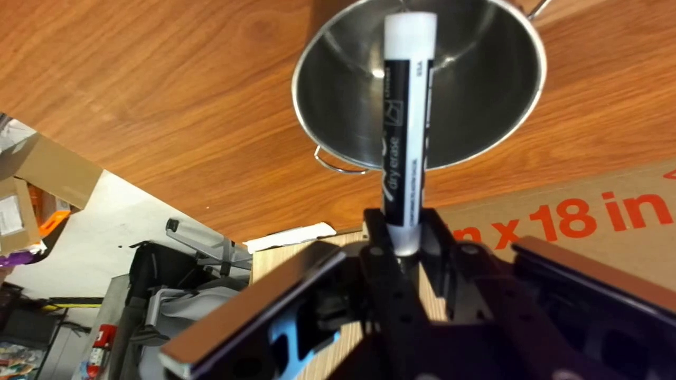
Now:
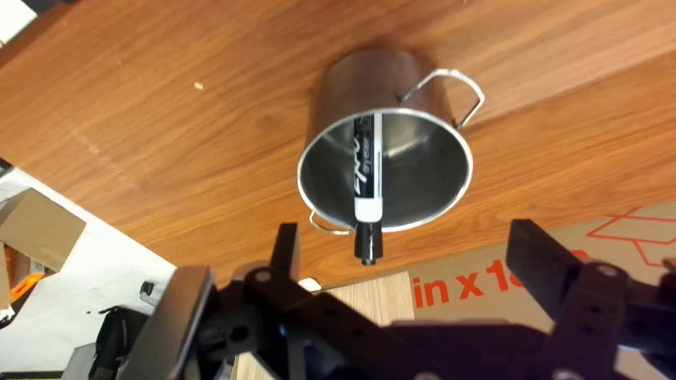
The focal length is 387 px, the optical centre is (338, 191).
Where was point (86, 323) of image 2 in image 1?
[119, 256]
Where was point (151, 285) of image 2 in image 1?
[176, 222]
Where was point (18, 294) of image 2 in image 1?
[48, 230]
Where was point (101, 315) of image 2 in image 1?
[132, 249]
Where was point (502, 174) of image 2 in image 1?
[565, 99]
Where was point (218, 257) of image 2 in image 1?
[219, 199]
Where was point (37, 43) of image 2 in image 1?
out of view
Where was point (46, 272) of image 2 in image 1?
[72, 210]
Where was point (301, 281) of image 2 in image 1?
[313, 225]
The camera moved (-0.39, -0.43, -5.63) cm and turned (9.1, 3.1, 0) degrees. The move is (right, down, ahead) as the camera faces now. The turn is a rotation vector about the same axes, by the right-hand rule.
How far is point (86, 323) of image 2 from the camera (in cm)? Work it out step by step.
In image 1: (119, 256)
Lens distortion: small
With the camera's turn undone = (119, 256) rotated by (-9.1, -3.1, 0) degrees = (80, 325)
Shift in x = 80 − 86 = -6 px, too small to triangulate
Depth ≈ 247.4 cm
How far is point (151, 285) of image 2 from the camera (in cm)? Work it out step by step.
In image 1: (176, 222)
Lens distortion: small
With the camera's turn undone = (176, 222) rotated by (-9.1, -3.1, 0) degrees = (146, 287)
Shift in x = 146 − 151 = -5 px, too small to triangulate
Depth ≈ 205.0 cm
